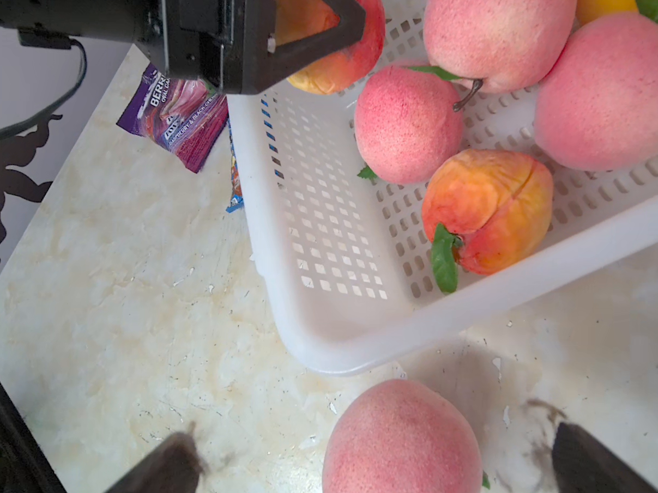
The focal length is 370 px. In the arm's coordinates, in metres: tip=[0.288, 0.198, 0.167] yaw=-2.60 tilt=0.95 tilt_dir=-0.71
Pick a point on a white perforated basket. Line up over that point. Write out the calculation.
White perforated basket: pixel (358, 304)
Going straight down, the gripper lands at: (456, 436)
Error right in the picture ≈ -0.053 m
Error up in the picture ≈ 0.066 m
Picture right, in the arm's axes = (cos(yaw), sin(yaw)) = (cos(-2.60), sin(-2.60)) = (-0.857, -0.516)
Picture up, in the arm's axes = (-sin(yaw), cos(yaw)) = (0.516, -0.857)
Move = error right * picture right + error up * picture up = -0.053 * (-0.857, -0.516) + 0.066 * (0.516, -0.857) = (0.079, -0.029) m
Goal = tip + move = (0.288, 0.198) + (0.079, -0.029) = (0.367, 0.169) m
Distance to move = sqrt(0.079^2 + (-0.029)^2) = 0.084 m
Lined up already (within 0.02 m)? 0.084 >= 0.02, so no
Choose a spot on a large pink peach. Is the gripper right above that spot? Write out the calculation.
Large pink peach: pixel (402, 458)
Going straight down, the gripper lands at: (456, 436)
Error right in the picture ≈ -0.021 m
Error up in the picture ≈ -0.008 m
Picture right, in the arm's axes = (cos(yaw), sin(yaw)) = (cos(-2.60), sin(-2.60)) = (-0.857, -0.516)
Picture up, in the arm's axes = (-sin(yaw), cos(yaw)) = (0.516, -0.857)
Move = error right * picture right + error up * picture up = -0.021 * (-0.857, -0.516) + (-0.008) * (0.516, -0.857) = (0.014, 0.018) m
Goal = tip + move = (0.288, 0.198) + (0.014, 0.018) = (0.302, 0.216) m
Distance to move = sqrt(0.014^2 + 0.018^2) = 0.023 m
Lined up (within 0.02 m)? 0.023 >= 0.02, so no
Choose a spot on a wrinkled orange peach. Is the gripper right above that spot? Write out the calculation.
Wrinkled orange peach: pixel (489, 193)
Going straight down, the gripper lands at: (456, 436)
Error right in the picture ≈ 0.031 m
Error up in the picture ≈ 0.107 m
Picture right, in the arm's axes = (cos(yaw), sin(yaw)) = (cos(-2.60), sin(-2.60)) = (-0.857, -0.516)
Picture up, in the arm's axes = (-sin(yaw), cos(yaw)) = (0.516, -0.857)
Move = error right * picture right + error up * picture up = 0.031 * (-0.857, -0.516) + 0.107 * (0.516, -0.857) = (0.029, -0.108) m
Goal = tip + move = (0.288, 0.198) + (0.029, -0.108) = (0.317, 0.090) m
Distance to move = sqrt(0.029^2 + (-0.108)^2) = 0.112 m
Lined up (within 0.02 m)? 0.112 >= 0.02, so no
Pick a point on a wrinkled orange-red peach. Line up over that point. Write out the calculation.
Wrinkled orange-red peach: pixel (304, 13)
Going straight down, the gripper lands at: (456, 436)
Error right in the picture ≈ -0.049 m
Error up in the picture ≈ 0.196 m
Picture right, in the arm's axes = (cos(yaw), sin(yaw)) = (cos(-2.60), sin(-2.60)) = (-0.857, -0.516)
Picture up, in the arm's axes = (-sin(yaw), cos(yaw)) = (0.516, -0.857)
Move = error right * picture right + error up * picture up = -0.049 * (-0.857, -0.516) + 0.196 * (0.516, -0.857) = (0.143, -0.143) m
Goal = tip + move = (0.288, 0.198) + (0.143, -0.143) = (0.431, 0.055) m
Distance to move = sqrt(0.143^2 + (-0.143)^2) = 0.202 m
Lined up already (within 0.02 m)? 0.202 >= 0.02, so no
